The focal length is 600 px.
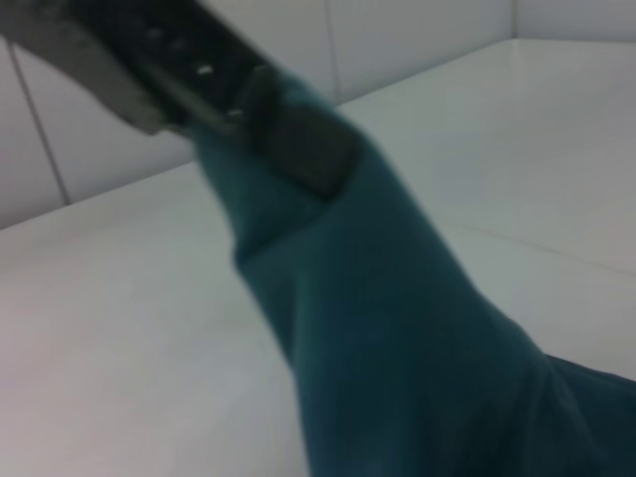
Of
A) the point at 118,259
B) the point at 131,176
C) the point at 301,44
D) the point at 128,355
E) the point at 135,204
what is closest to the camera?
the point at 128,355

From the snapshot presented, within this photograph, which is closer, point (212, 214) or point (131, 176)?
point (212, 214)

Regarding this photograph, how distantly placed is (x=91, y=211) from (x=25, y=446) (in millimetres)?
335

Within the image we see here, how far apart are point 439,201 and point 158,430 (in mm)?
305

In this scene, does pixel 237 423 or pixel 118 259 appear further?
pixel 118 259

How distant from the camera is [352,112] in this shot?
31.37 inches

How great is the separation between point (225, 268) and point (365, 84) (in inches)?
19.76

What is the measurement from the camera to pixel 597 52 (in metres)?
0.902

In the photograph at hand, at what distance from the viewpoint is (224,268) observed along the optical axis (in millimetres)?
463

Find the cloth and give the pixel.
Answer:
(397, 328)

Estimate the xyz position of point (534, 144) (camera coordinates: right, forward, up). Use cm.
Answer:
(20.9, 60.3, 9.6)

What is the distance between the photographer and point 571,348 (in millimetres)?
324

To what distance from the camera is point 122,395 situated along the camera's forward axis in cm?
34.5

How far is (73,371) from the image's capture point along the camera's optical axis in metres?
0.374

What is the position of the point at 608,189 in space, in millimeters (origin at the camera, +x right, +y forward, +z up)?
(229, 490, 42)

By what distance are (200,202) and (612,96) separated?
48.6cm

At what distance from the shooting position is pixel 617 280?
0.374 meters

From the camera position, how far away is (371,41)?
2.824ft
